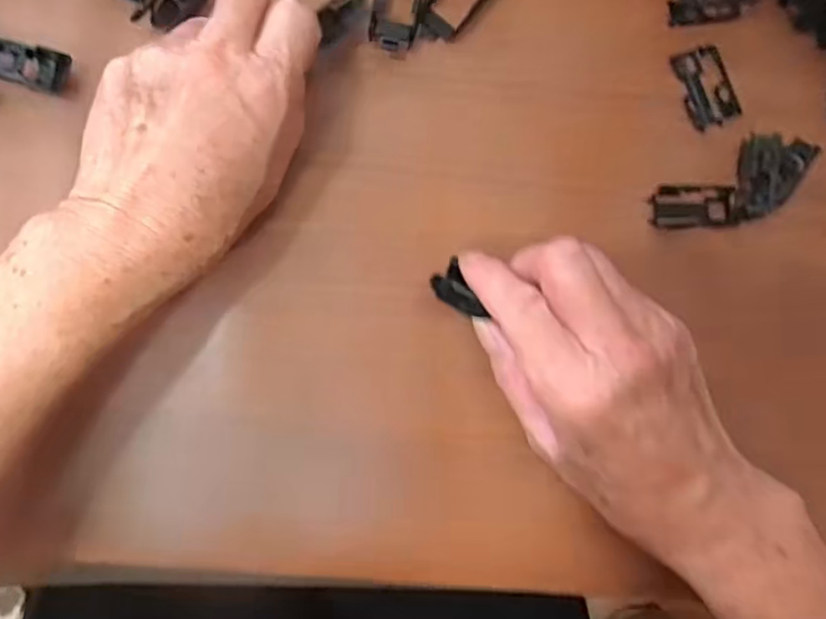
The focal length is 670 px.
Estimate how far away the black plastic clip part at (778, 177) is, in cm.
31.6
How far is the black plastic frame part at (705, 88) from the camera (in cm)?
32.7
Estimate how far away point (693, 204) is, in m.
0.315
